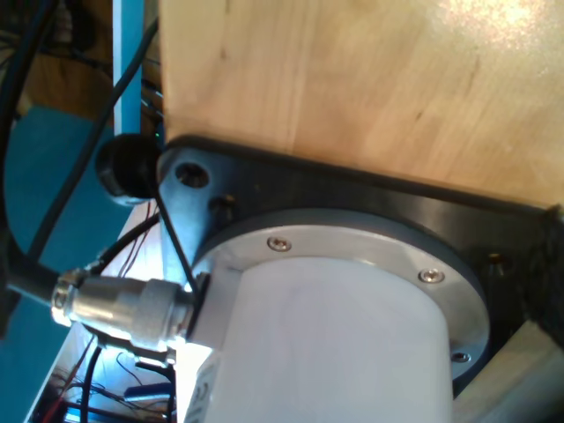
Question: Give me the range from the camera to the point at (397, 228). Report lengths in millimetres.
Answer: Around 176mm.

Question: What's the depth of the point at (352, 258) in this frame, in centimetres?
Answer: About 18.4cm.

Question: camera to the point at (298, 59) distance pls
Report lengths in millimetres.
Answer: It's about 156mm away.

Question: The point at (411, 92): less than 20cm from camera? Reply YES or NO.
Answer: YES

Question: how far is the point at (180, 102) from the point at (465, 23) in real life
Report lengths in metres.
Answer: Approximately 0.088m.

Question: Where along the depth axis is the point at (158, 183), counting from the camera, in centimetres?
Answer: Roughly 19.6cm from the viewpoint.

